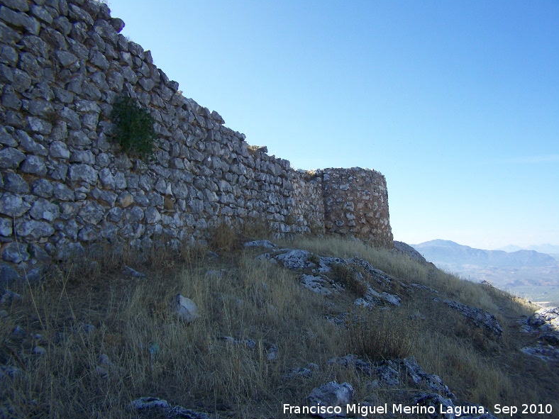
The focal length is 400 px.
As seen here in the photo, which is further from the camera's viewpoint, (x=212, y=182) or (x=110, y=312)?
(x=212, y=182)

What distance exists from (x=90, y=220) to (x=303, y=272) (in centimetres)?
377

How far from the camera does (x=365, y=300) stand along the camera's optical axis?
6932mm

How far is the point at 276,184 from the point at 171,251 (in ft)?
17.8

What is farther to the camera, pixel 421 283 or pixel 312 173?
pixel 312 173

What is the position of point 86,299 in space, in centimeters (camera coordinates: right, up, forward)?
(-242, -113, 501)

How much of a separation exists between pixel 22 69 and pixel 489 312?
9.63 m

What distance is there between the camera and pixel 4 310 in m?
4.14

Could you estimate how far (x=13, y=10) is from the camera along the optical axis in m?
5.17

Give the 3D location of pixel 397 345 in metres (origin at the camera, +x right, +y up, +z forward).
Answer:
(1.29, -1.49, 4.37)

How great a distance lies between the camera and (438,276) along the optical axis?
36.7 ft

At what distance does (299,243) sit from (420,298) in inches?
148

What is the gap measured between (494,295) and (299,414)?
441 inches

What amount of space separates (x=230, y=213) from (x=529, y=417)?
6985mm

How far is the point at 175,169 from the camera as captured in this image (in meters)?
7.99

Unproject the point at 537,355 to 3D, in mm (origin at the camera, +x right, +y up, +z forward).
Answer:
(4247, -2406, 6603)

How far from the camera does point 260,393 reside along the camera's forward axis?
336 centimetres

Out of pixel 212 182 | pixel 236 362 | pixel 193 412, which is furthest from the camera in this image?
pixel 212 182

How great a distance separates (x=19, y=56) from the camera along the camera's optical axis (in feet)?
17.1

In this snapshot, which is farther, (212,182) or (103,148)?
(212,182)

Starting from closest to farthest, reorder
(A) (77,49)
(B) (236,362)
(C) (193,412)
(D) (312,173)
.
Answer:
(C) (193,412) → (B) (236,362) → (A) (77,49) → (D) (312,173)

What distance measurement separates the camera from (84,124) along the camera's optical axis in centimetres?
602

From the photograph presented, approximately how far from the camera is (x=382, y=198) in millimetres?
16452
